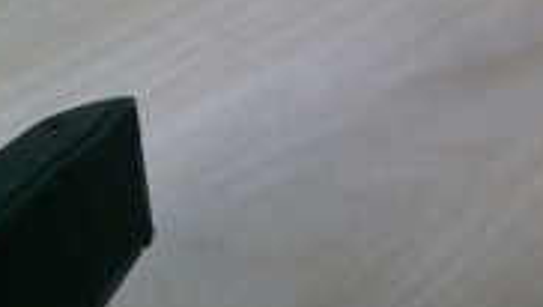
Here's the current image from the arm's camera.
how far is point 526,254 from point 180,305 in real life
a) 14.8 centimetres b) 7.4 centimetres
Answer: b
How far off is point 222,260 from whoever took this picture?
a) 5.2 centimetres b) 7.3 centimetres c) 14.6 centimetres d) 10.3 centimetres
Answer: c
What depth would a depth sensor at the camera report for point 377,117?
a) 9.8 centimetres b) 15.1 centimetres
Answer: b
